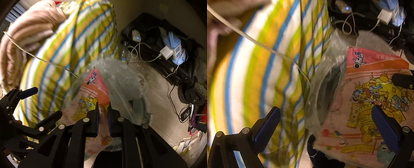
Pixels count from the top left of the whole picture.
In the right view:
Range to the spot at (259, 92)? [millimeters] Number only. 148
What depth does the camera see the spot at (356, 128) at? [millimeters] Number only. 147
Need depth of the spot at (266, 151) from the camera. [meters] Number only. 0.169
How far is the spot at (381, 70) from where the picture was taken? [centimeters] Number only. 14.0
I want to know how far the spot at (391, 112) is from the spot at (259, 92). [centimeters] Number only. 18.6
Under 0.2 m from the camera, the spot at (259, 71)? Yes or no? yes
